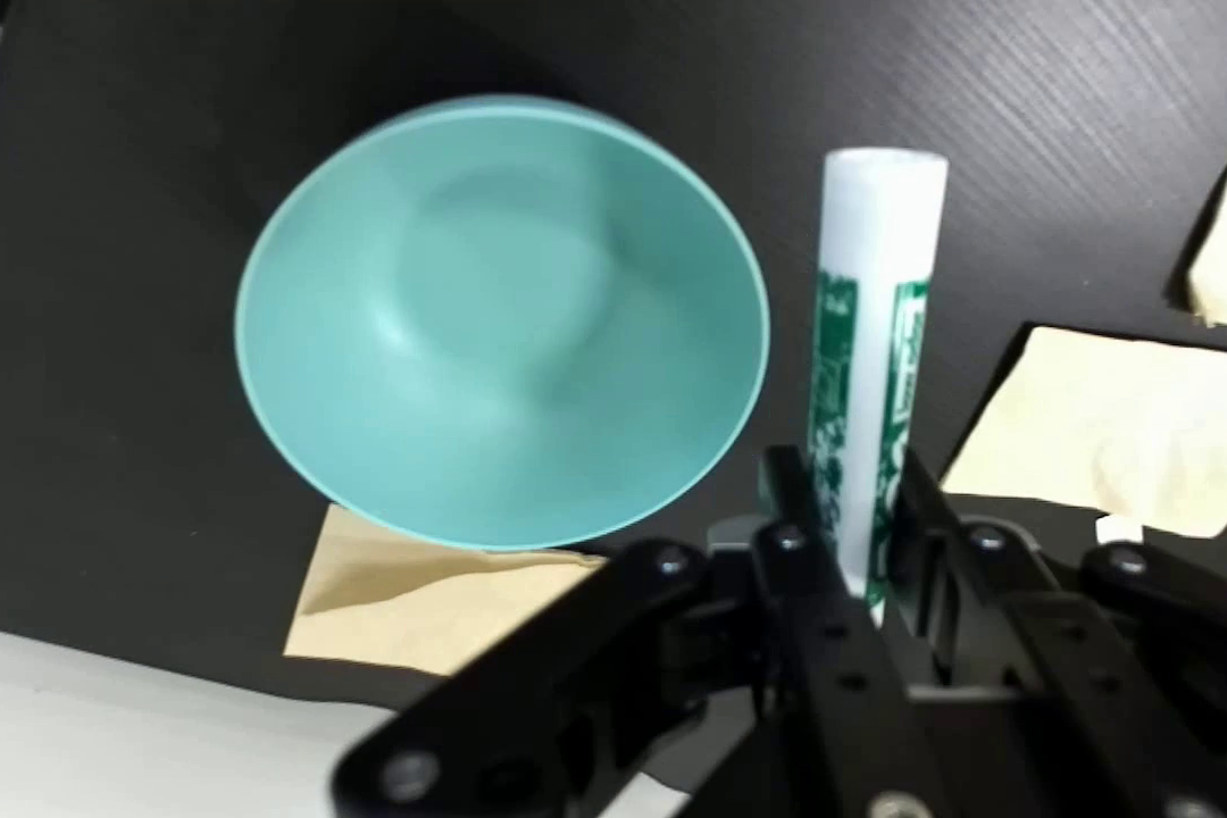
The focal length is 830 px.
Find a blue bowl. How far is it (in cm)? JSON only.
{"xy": [505, 319], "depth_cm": 34.1}
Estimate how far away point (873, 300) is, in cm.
12.7
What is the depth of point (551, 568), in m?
0.43
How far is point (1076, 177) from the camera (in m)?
0.35
